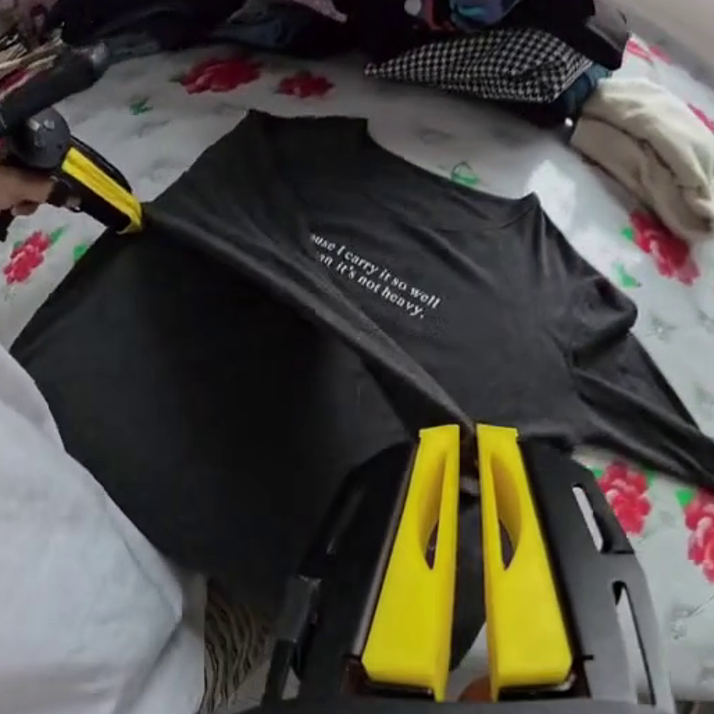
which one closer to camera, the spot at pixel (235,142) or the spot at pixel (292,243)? the spot at pixel (292,243)
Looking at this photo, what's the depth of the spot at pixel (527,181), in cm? 44.1 centimetres
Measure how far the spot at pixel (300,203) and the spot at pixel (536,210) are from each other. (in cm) 25.5 centimetres
